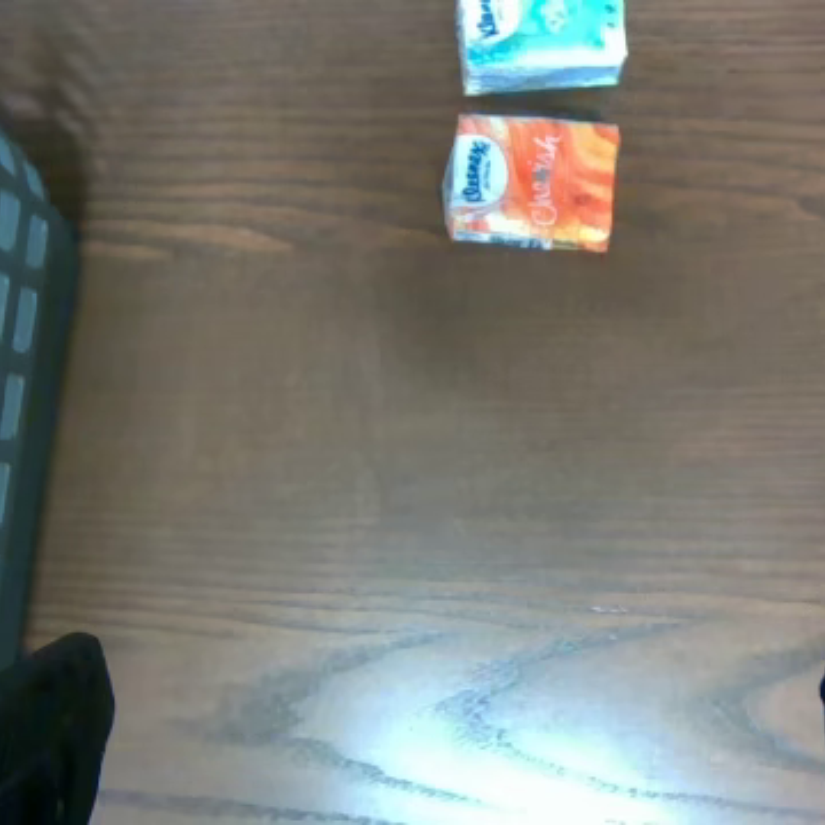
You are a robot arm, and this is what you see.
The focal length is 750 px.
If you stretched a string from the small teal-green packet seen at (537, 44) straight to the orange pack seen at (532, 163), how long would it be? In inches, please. It comes to 2.2 in.
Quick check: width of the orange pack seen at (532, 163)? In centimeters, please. Best guess: 7.2 cm.
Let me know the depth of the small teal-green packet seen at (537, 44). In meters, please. Approximately 0.333 m.
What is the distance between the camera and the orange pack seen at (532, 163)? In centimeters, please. 32.8 cm, roughly.
